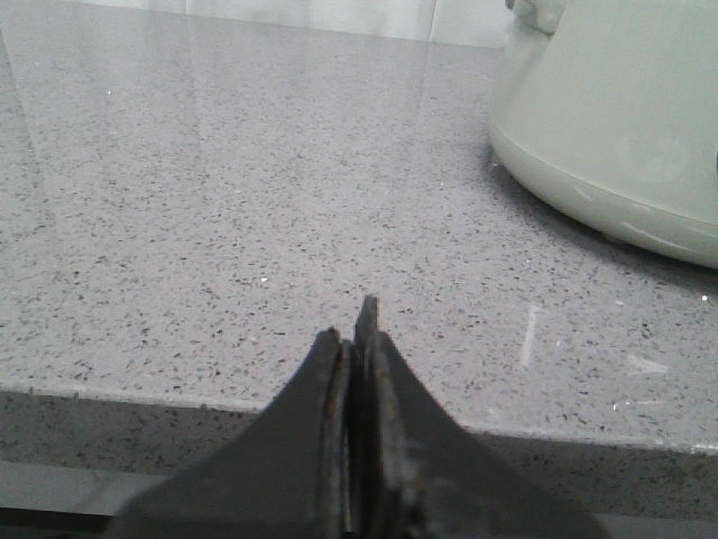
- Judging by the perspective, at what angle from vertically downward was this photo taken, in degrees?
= 56
